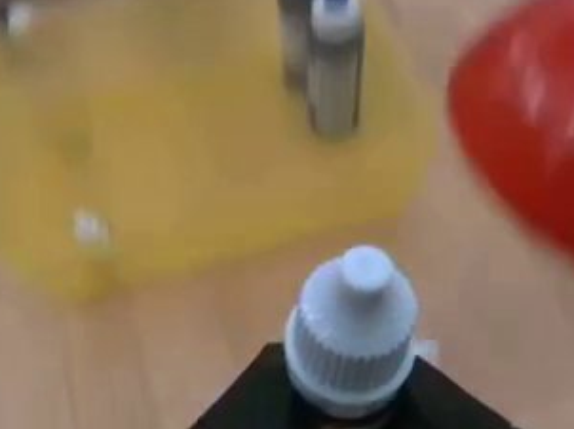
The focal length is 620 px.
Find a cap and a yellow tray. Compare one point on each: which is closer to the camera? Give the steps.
Cap: at (348, 331), depth ≈ 7.7 cm
Yellow tray: at (147, 137), depth ≈ 43.5 cm
Depths: 7.7 < 43.5
Answer: cap
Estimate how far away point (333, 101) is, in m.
0.39
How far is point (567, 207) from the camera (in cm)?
18.9
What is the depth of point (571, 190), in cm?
18.7
